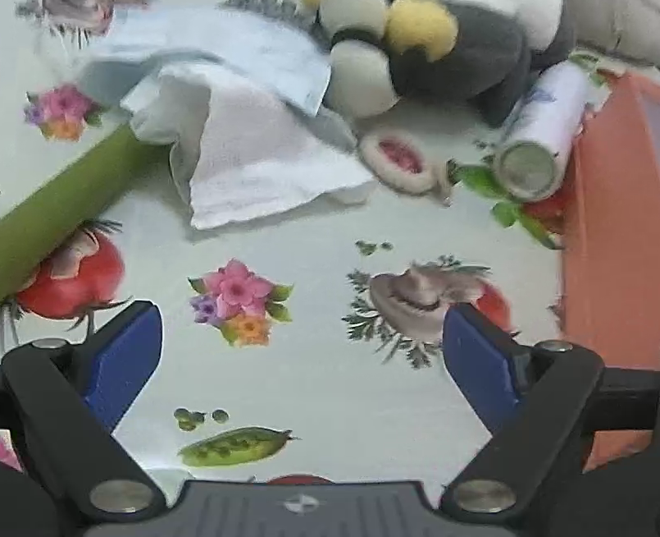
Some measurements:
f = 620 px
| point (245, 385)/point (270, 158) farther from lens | point (270, 158) |
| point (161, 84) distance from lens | 13.6 inches |
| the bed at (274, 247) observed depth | 14.7 inches |
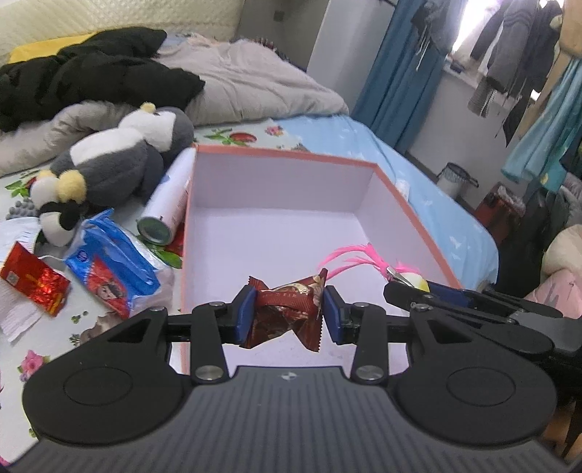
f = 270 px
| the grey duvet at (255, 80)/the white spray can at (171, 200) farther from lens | the grey duvet |
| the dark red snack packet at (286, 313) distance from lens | 5.3 inches |
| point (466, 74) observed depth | 46.7 inches |
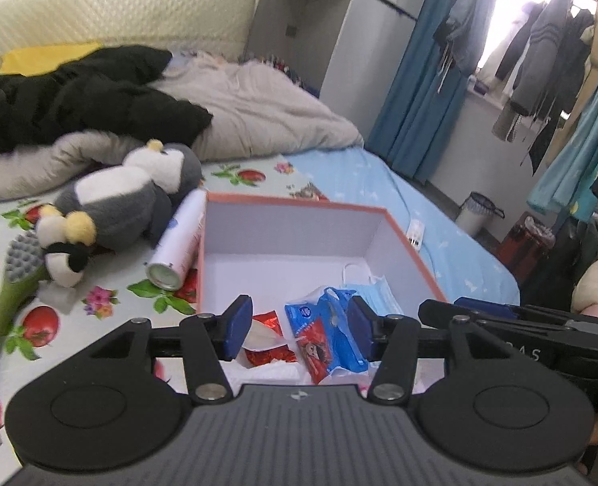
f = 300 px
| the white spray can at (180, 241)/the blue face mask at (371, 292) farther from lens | the blue face mask |
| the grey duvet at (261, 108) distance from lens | 34.1 inches |
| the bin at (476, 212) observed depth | 72.0 inches |
